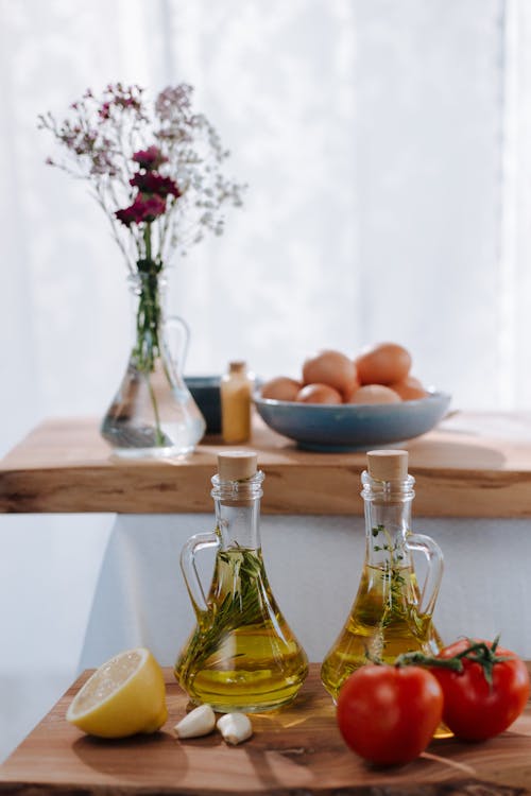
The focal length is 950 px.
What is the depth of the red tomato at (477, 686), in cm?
69.3
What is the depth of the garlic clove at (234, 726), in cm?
72.6
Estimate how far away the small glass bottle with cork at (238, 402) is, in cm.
133.6
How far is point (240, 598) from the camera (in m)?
0.765
